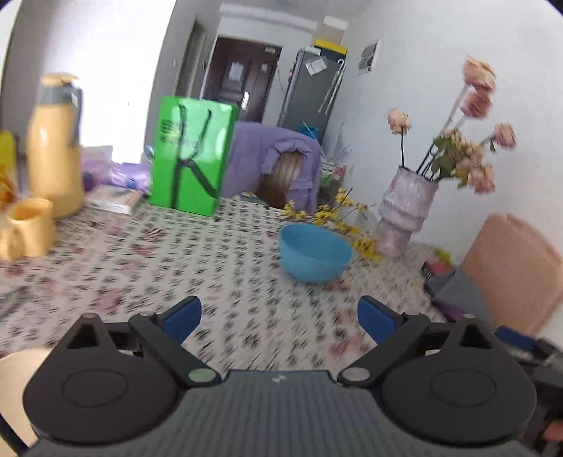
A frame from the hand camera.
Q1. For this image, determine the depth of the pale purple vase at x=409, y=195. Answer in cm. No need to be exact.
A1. Roughly 63 cm.

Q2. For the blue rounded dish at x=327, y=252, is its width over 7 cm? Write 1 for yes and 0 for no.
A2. 1

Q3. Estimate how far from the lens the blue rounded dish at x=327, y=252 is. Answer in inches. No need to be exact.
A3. Roughly 22 in.

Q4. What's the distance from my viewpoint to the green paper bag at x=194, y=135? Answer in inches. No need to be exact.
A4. Roughly 22 in.

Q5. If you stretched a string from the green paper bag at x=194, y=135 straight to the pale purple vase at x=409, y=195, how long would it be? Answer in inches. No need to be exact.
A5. Roughly 22 in.

